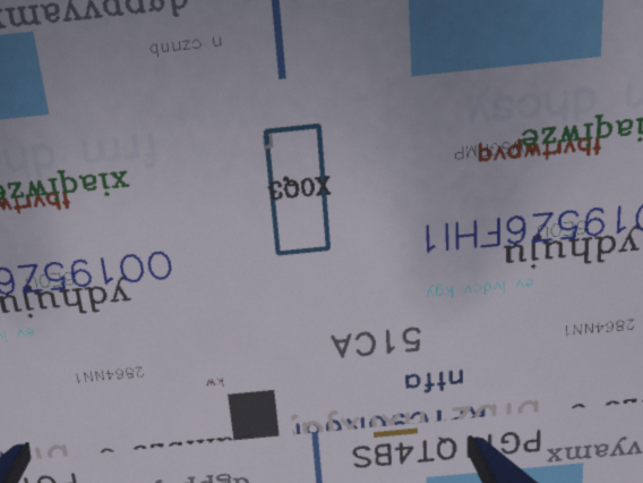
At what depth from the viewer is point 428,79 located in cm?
15.4

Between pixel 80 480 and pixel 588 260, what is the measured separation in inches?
5.59

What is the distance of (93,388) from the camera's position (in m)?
0.169

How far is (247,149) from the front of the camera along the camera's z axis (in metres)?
0.154

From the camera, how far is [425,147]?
0.158m

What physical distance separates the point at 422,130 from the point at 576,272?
53mm

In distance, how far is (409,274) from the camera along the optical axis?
0.550 feet

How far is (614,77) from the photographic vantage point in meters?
0.157

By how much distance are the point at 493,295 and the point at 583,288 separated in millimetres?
22

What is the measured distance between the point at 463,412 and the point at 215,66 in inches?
4.24

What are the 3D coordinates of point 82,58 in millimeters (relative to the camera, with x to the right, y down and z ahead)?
(-53, -40, 145)

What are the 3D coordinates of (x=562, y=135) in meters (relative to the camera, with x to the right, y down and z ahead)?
(0.055, -0.024, 0.160)

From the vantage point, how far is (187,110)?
15.0 cm

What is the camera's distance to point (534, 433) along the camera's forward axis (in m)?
0.185

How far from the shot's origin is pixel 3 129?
0.148m

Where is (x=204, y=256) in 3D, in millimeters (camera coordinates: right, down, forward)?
(-28, 4, 161)
